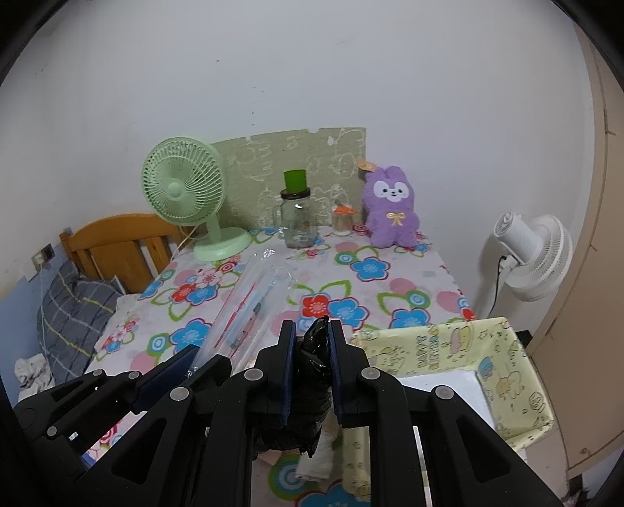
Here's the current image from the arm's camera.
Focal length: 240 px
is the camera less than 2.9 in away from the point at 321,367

No.

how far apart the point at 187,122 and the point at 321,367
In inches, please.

29.6 in.

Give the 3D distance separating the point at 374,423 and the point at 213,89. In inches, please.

30.0 in.

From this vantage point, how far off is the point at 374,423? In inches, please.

2.4 in.

